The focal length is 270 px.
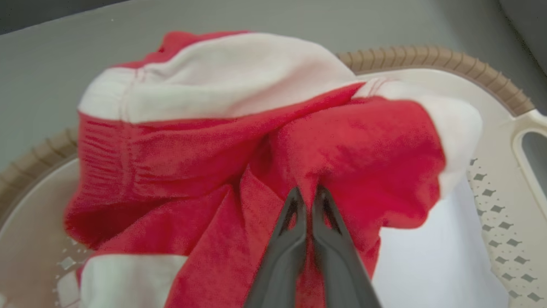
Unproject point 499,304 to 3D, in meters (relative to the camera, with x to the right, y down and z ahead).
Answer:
(0.164, 0.109, 0.165)

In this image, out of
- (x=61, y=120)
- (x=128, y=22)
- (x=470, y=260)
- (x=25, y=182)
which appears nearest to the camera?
(x=25, y=182)

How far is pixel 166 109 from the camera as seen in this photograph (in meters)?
0.105

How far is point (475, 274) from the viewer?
18.4cm

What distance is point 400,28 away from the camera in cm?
36.8

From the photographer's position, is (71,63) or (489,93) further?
(71,63)

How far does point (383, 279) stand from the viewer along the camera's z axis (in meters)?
0.193

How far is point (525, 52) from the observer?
34.4 cm

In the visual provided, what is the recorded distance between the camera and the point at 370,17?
1.218ft

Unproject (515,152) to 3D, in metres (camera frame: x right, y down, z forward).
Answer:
(0.148, -0.001, 0.146)

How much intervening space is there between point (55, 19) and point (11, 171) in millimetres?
309

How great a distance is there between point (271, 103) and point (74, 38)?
33.8cm

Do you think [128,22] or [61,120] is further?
[128,22]

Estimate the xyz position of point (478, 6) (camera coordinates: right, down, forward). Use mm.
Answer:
(313, -228, 382)

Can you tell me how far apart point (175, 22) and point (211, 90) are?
295 millimetres

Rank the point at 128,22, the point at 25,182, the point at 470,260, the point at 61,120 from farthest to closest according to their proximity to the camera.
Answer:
1. the point at 128,22
2. the point at 61,120
3. the point at 470,260
4. the point at 25,182

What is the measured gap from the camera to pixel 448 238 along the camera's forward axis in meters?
0.200

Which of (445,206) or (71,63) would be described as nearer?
(445,206)

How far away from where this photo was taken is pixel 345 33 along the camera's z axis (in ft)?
1.183

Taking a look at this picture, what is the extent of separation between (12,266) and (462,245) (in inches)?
11.06

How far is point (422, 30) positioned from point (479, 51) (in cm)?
8.8

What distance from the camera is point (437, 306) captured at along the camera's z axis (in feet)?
0.613

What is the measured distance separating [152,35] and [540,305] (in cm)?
44.2
